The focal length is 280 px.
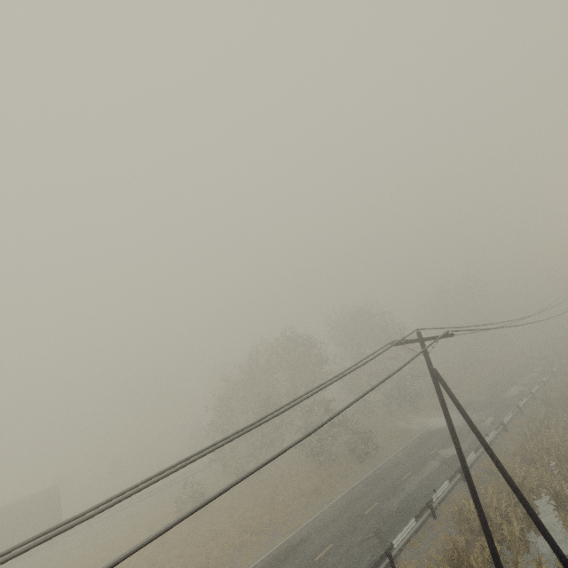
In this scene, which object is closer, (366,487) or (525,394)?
(366,487)

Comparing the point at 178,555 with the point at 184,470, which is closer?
the point at 178,555

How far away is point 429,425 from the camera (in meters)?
34.5

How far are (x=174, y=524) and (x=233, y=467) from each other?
31747 mm

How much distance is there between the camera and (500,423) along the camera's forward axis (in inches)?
1107

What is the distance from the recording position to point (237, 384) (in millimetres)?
33875

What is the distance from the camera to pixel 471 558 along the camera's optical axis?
14000mm

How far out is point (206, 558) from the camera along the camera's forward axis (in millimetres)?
20938

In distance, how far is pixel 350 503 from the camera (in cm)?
2252

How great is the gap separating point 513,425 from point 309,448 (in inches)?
821

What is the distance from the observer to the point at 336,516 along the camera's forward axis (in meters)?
21.3

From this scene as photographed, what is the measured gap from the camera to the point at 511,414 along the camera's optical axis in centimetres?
3006

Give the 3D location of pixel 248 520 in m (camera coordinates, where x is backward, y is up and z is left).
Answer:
(-23.95, -19.95, 2.96)

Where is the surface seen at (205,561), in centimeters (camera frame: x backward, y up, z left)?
(-2048, -2000, 567)

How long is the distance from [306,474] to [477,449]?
16358mm

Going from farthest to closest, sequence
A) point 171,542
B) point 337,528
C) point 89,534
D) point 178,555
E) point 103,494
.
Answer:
1. point 103,494
2. point 89,534
3. point 171,542
4. point 178,555
5. point 337,528

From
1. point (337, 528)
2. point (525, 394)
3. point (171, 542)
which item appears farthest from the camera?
point (525, 394)

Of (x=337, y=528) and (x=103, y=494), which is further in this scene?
(x=103, y=494)

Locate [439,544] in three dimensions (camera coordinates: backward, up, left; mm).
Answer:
(-16250, -14904, -8912)
